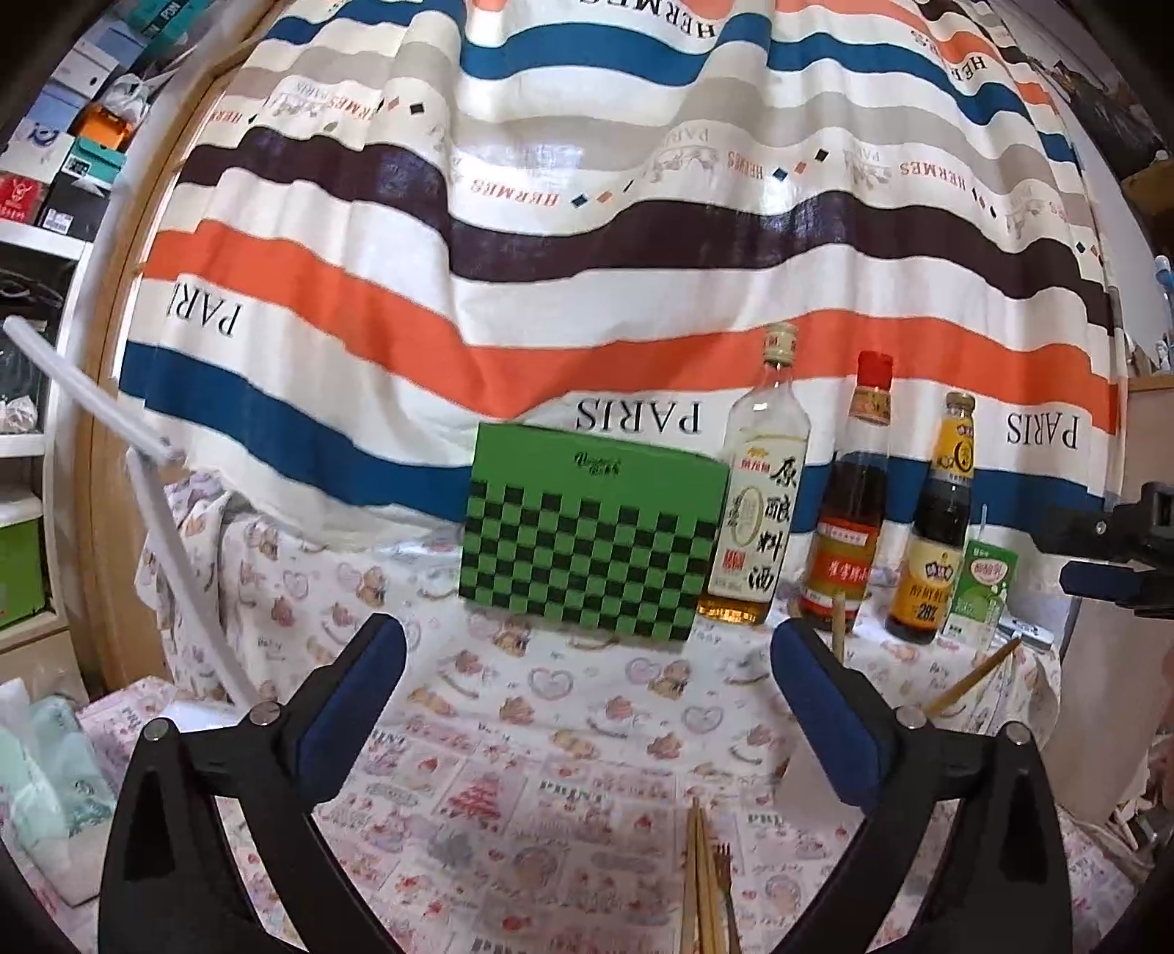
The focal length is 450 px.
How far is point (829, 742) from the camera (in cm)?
7.3
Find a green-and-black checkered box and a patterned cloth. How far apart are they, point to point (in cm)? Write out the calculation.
Green-and-black checkered box: pixel (588, 531), depth: about 30.3 cm
Patterned cloth: pixel (434, 216), depth: about 32.0 cm
Gap across the image: about 29.4 cm
Depth gap = 32.0 - 30.3 = 1.7 cm
Straight-line distance = sqrt(gap across the image^2 + depth gap^2) = sqrt(29.4^2 + 1.7^2) = 29.4 cm
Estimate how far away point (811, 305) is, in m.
0.350
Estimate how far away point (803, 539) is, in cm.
37.8
